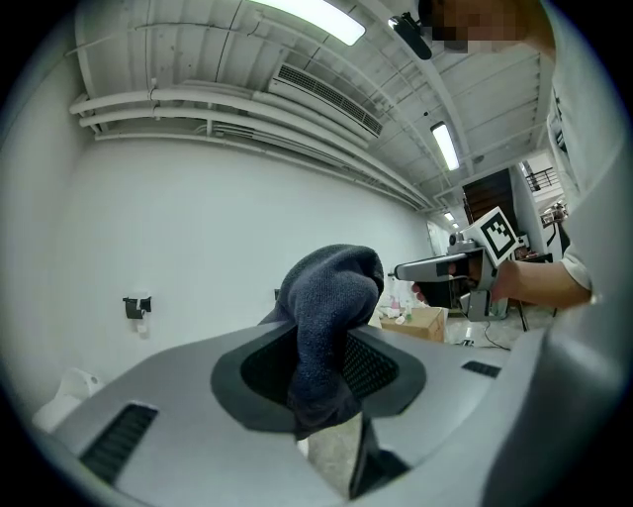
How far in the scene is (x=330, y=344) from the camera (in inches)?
3.66

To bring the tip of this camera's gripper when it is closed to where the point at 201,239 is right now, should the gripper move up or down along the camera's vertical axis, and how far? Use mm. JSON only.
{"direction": "up", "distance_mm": 145}

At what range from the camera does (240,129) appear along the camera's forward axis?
1079 mm

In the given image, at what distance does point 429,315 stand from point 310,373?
1.601m

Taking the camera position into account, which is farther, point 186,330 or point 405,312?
point 405,312

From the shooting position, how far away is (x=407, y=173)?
238.9 cm

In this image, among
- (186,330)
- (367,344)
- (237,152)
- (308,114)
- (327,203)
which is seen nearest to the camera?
(367,344)

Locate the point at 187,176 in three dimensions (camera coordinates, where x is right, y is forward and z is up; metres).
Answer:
(-1.073, 0.945, 0.627)

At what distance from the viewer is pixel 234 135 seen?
115.9 cm

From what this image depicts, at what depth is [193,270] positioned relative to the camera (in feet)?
2.926

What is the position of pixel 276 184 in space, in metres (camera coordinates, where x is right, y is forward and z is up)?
(-0.391, 1.407, 0.674)

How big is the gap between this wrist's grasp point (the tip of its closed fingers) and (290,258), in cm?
125.1

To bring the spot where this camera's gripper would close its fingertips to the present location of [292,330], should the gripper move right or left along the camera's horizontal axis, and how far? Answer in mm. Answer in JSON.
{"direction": "left", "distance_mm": 24}

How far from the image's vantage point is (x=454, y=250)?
190 mm

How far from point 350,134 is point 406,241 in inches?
91.50

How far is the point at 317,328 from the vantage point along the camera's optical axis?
0.298 feet

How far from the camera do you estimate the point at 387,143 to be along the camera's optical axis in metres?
1.723

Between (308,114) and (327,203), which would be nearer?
(308,114)

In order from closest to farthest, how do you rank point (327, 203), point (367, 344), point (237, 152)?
point (367, 344) < point (237, 152) < point (327, 203)

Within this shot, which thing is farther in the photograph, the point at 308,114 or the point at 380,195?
the point at 380,195

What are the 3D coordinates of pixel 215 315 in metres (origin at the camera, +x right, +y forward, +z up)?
(-0.724, 0.912, -0.465)

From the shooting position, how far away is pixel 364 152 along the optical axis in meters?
1.524

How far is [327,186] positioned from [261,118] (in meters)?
1.076

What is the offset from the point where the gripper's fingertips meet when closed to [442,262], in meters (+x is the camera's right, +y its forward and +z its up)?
(0.157, 0.049, 0.038)

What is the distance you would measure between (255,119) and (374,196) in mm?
2110

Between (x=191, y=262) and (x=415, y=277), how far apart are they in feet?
4.120

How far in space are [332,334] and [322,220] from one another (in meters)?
1.607
